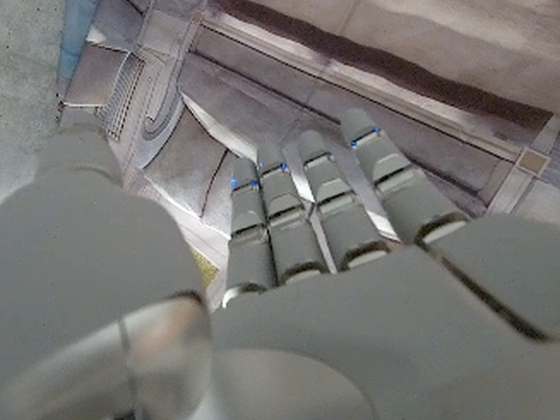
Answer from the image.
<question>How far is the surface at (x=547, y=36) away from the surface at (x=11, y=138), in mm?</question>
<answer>1130 mm</answer>
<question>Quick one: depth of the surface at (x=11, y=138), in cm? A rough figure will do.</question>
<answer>93 cm</answer>
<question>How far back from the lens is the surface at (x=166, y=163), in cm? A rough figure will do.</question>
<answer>76 cm</answer>
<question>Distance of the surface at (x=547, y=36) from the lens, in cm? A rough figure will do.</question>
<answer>51 cm</answer>
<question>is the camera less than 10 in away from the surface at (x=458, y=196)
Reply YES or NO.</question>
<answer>NO</answer>
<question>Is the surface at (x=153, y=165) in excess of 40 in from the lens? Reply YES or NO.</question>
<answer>NO</answer>
